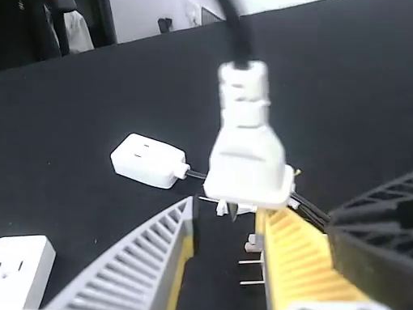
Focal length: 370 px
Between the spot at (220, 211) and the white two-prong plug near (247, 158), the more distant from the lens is the spot at (220, 211).
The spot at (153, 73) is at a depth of 38.2 cm.
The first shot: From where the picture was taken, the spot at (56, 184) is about 27.4 cm away.
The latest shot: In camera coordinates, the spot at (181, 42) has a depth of 42.9 cm.
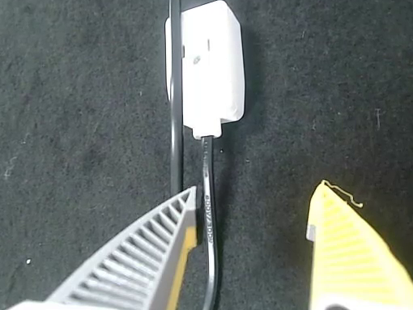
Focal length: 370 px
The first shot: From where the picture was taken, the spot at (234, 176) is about 9.9 cm away.
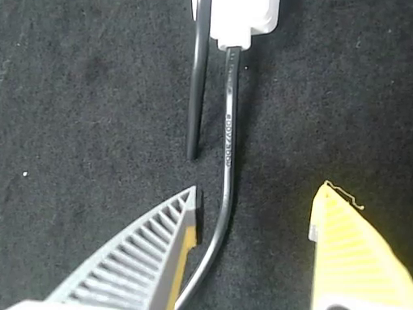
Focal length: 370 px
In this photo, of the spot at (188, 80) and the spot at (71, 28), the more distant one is the spot at (71, 28).
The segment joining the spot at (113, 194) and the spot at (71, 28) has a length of 8.1 cm.
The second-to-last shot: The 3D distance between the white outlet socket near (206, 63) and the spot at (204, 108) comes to 1.8 cm.
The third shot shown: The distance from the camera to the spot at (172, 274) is 9.5 cm.
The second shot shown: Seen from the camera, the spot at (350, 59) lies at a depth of 14.6 cm.
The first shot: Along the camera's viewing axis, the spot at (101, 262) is 9.5 cm out.
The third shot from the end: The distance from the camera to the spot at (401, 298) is 6.6 cm.
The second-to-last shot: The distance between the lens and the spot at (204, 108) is 14.9 cm.
